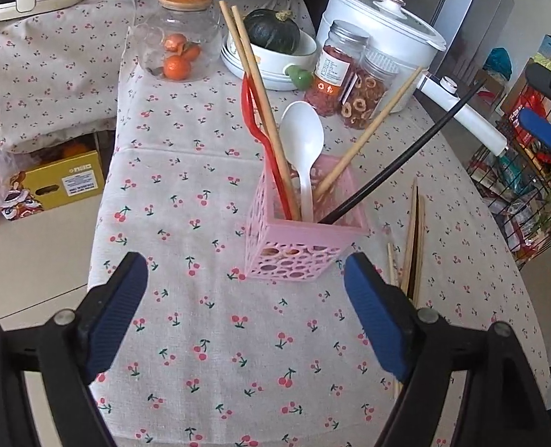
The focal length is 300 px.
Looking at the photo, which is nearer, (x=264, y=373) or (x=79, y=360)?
(x=79, y=360)

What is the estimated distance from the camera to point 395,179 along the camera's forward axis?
0.41 metres

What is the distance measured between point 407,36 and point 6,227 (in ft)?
2.87

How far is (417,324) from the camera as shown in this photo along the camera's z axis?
0.08 meters

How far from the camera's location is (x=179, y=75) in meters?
0.38

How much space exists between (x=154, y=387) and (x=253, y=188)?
22.7 centimetres

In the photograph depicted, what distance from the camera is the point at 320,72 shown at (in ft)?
1.27

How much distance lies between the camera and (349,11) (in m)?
0.36

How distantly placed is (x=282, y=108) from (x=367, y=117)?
0.458ft

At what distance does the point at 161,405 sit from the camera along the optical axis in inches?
7.24

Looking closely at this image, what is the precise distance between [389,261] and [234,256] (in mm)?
175

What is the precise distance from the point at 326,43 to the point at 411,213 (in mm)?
268

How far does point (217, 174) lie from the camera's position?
319 mm

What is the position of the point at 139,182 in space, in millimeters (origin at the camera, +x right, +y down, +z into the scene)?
(-142, -40, 282)

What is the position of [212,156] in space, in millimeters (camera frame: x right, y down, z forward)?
(-73, -78, 330)

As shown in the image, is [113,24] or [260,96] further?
[113,24]

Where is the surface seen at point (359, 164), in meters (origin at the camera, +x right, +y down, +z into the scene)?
(0.120, -0.081, 0.400)

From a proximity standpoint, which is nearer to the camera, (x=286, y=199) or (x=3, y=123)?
(x=286, y=199)

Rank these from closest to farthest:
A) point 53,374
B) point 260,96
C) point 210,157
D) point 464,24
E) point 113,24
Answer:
point 53,374 < point 260,96 < point 210,157 < point 113,24 < point 464,24

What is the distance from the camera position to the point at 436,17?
507 mm

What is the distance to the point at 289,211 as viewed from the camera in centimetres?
23.2

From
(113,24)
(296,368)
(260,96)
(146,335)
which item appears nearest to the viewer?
(260,96)

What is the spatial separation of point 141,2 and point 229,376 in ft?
1.91
